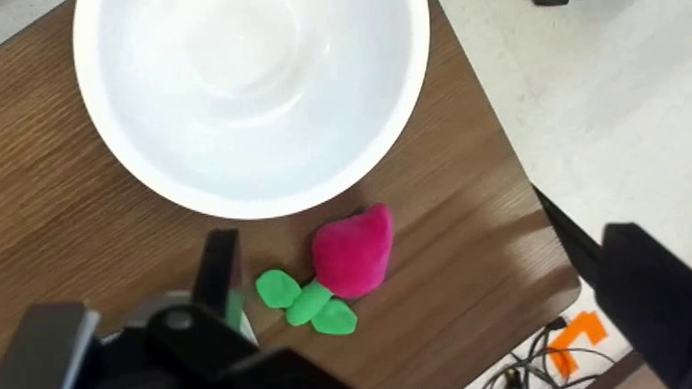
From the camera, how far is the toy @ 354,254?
about 480 mm

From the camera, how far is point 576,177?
about 1296 mm

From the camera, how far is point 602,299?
about 166 mm

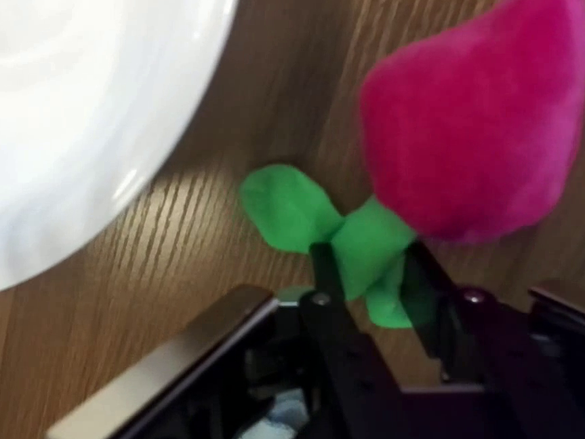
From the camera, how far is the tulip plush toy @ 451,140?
about 134 mm

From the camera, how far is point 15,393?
about 218 mm

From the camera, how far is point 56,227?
about 120 mm

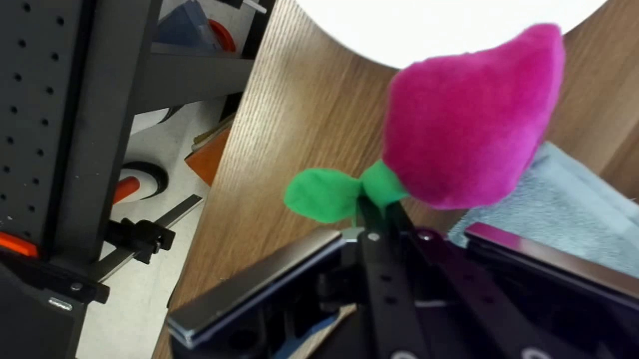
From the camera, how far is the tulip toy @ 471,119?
about 120 mm

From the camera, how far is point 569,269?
about 107 mm

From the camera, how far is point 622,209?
about 257 mm

